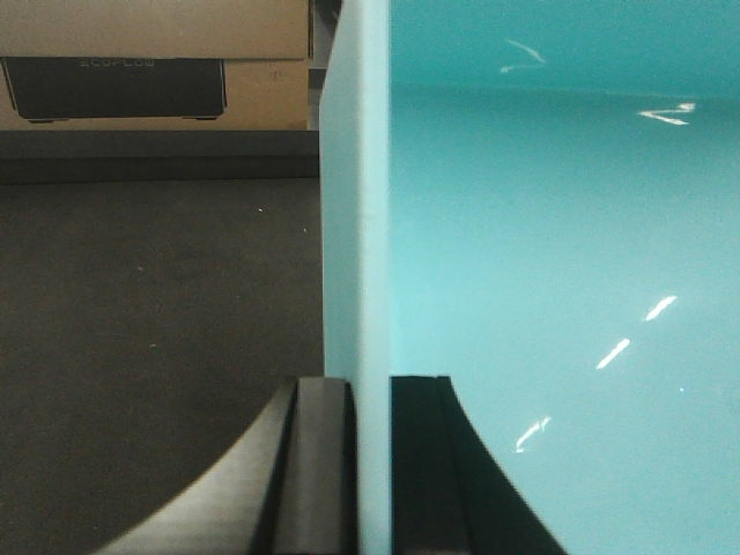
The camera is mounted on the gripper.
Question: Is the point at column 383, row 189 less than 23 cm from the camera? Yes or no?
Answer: Yes.

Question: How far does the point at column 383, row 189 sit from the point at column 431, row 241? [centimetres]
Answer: Estimated: 12.8 cm.

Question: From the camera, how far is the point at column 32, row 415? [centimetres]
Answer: Roughly 52.7 cm from the viewpoint.

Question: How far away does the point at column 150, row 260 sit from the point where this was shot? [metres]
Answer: 0.703 m from the camera.

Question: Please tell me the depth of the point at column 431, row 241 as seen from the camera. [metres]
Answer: 0.222 m, roughly.

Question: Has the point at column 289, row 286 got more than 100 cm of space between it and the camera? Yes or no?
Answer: No.

